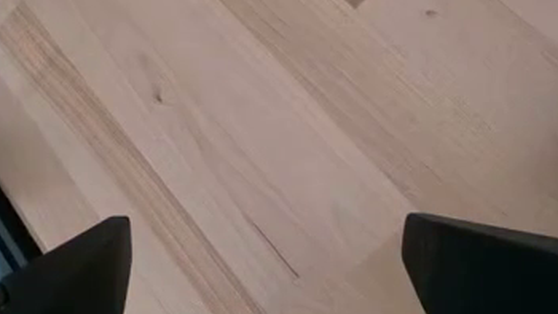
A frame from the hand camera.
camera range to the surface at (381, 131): 10.4 inches.
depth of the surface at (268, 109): 11.1 inches.
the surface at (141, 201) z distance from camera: 11.8 inches.
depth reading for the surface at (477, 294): 3.3 inches.
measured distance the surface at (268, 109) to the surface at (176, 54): 2.6 inches.
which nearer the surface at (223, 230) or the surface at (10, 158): The surface at (223, 230).
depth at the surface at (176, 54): 11.7 inches.
